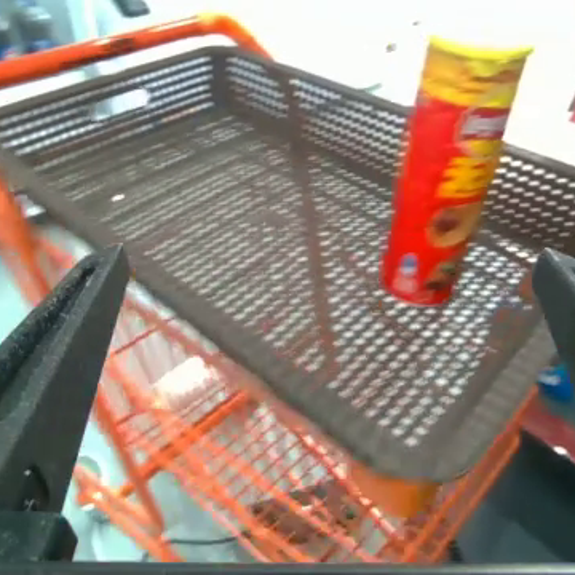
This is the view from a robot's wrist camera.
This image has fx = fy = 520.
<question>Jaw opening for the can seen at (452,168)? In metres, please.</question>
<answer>About 0.060 metres.</answer>
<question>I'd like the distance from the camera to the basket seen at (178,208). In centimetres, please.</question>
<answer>About 52.7 centimetres.</answer>
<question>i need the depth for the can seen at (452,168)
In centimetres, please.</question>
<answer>About 34.3 centimetres.</answer>
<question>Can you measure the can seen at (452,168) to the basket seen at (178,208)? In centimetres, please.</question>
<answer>About 28.6 centimetres.</answer>
